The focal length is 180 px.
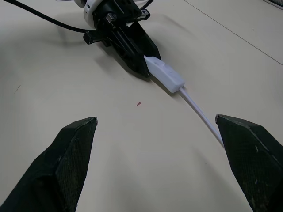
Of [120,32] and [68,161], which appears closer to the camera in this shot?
[68,161]

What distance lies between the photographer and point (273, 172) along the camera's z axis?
0.059m

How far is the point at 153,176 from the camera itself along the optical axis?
0.152 m

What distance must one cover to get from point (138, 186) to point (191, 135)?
0.082 m

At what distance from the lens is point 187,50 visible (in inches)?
10.91

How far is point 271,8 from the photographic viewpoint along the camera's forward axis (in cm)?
38.5

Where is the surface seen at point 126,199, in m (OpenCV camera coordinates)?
(-0.010, 0.071, 0.131)

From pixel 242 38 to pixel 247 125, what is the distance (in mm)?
302

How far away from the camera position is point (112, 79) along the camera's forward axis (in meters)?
0.230

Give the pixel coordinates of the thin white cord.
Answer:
(201, 115)

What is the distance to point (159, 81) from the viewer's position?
0.232m

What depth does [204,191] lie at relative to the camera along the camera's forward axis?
0.146m

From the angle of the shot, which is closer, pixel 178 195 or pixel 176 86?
pixel 178 195

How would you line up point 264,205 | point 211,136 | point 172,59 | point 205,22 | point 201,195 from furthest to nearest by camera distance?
1. point 205,22
2. point 172,59
3. point 211,136
4. point 201,195
5. point 264,205

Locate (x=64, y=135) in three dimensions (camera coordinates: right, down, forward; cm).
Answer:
(-3.1, 1.2, 7.2)

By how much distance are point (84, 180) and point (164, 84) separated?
0.156 metres

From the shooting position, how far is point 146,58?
0.222m

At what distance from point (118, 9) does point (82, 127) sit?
18.7cm
